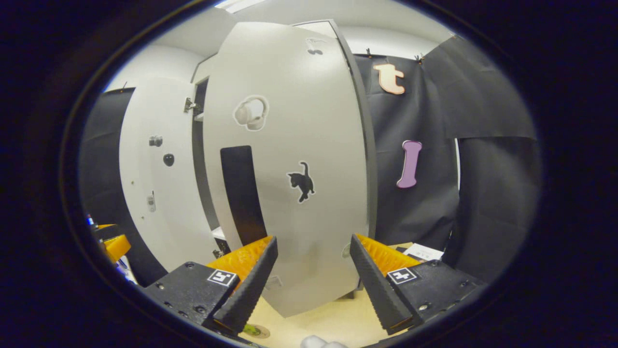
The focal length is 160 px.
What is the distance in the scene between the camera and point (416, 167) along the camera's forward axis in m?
0.727

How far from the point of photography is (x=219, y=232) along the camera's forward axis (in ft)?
1.410

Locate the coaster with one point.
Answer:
(255, 330)

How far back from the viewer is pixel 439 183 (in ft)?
2.228

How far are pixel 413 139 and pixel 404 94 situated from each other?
0.329 meters

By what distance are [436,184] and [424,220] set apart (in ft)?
0.855

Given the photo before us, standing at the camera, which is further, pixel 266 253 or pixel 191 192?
pixel 191 192

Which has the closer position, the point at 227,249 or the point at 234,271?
the point at 234,271

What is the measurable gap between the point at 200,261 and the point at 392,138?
1062 millimetres

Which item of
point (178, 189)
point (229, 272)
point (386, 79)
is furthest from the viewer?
point (386, 79)

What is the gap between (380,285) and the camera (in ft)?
0.210

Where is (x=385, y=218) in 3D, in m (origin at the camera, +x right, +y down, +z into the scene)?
(0.461, 0.276, 0.825)

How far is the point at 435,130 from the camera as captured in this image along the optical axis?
0.644 metres

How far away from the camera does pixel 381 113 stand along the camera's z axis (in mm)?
737

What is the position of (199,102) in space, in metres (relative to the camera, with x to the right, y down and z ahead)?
(-0.374, -0.291, 0.363)

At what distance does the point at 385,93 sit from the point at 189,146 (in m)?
0.995

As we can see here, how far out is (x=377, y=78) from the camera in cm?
69.3

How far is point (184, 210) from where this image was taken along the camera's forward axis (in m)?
0.327
